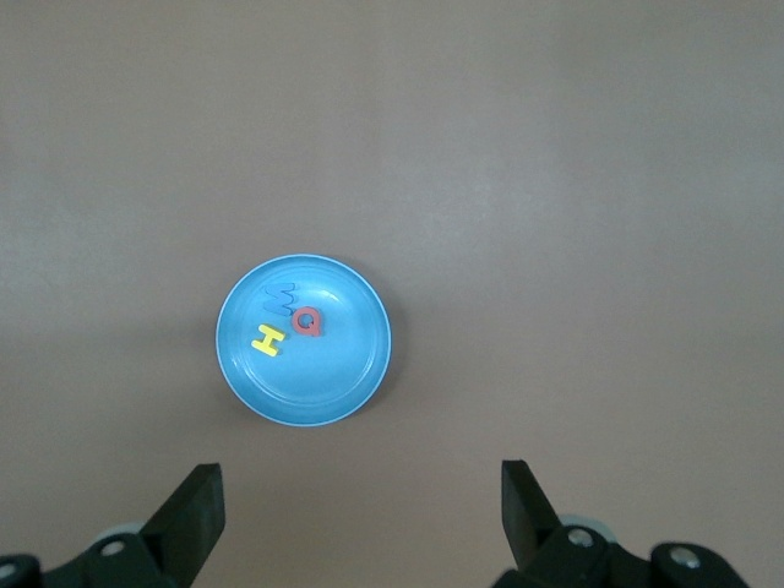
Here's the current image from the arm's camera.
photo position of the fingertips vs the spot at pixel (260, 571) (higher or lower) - higher
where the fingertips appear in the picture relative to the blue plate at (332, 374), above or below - below
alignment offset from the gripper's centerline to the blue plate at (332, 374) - 0.058 meters left and 0.077 meters down
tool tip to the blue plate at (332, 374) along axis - 0.385 meters
